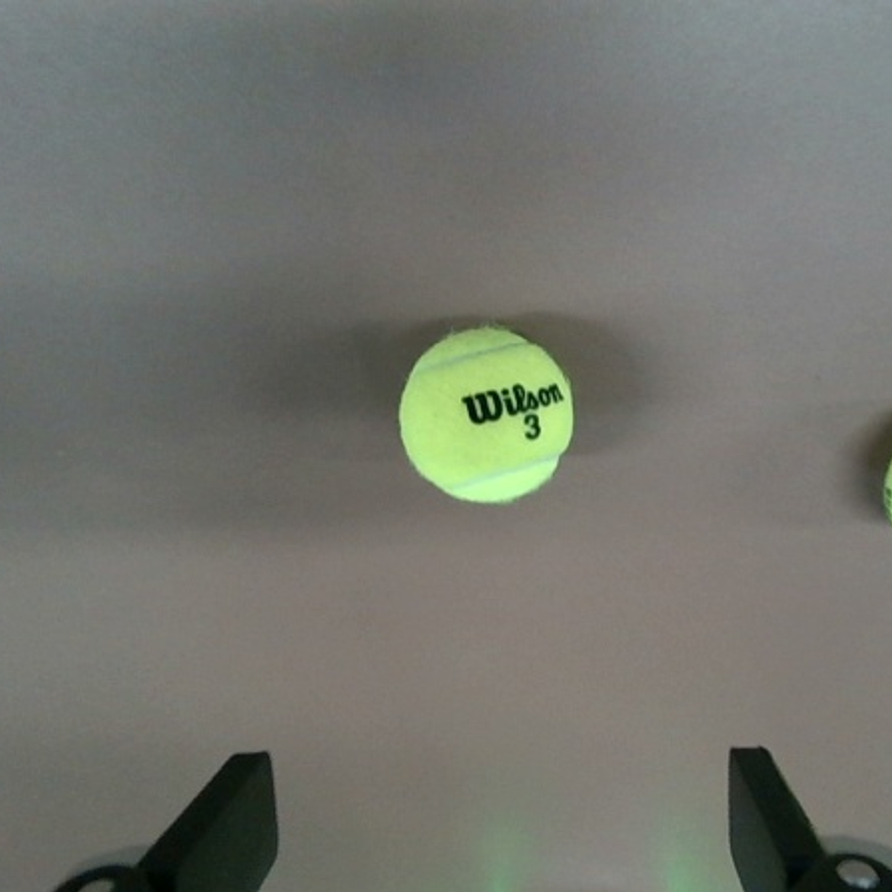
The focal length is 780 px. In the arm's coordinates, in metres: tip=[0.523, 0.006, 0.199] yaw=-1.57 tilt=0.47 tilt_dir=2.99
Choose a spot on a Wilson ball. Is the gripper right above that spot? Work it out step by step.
Wilson ball: at (485, 414)
Going straight down, the gripper lands at: (550, 426)
Error right in the picture: about -0.023 m
Error up in the picture: about 0.009 m
Picture right, in the arm's axes = (cos(yaw), sin(yaw)) = (cos(-1.57), sin(-1.57)) = (0.001, -1.000)
Picture up, in the arm's axes = (-sin(yaw), cos(yaw)) = (1.000, 0.001)
Move = error right * picture right + error up * picture up = -0.023 * (0.001, -1.000) + 0.009 * (1.000, 0.001) = (0.009, 0.023) m
Goal = tip + move = (0.523, 0.006) + (0.009, 0.023) = (0.532, 0.029) m
Length of the move = sqrt(0.009^2 + 0.023^2) = 0.025 m
Lined up (within 0.02 m)? 0.025 >= 0.02, so no
